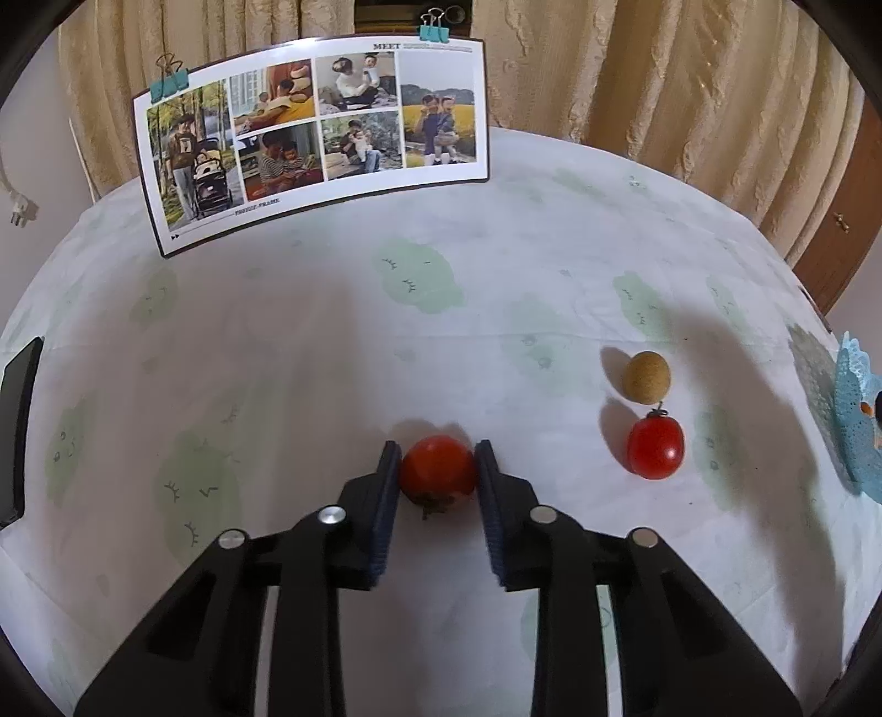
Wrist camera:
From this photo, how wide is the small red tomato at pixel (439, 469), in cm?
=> Approximately 2.7 cm
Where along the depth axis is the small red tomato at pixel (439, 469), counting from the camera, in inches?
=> Approximately 4.2 in
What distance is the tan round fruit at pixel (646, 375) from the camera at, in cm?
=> Approximately 14.0 cm
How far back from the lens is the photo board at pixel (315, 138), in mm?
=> Approximately 202 mm
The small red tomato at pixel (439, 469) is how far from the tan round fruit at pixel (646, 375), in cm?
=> Approximately 10.9 cm
